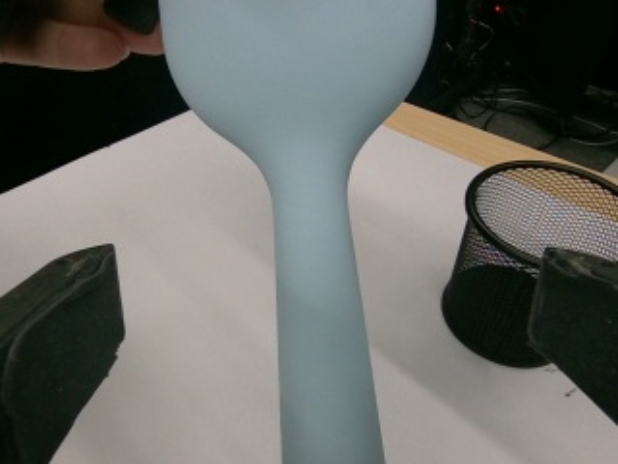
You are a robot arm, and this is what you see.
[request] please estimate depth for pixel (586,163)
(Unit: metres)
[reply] 1.499 m
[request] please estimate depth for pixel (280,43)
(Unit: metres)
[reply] 0.099 m
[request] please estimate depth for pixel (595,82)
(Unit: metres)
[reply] 1.758 m
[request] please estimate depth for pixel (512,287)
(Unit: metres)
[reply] 0.228 m
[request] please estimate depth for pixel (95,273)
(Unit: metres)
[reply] 0.073 m
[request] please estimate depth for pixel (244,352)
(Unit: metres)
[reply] 0.282 m
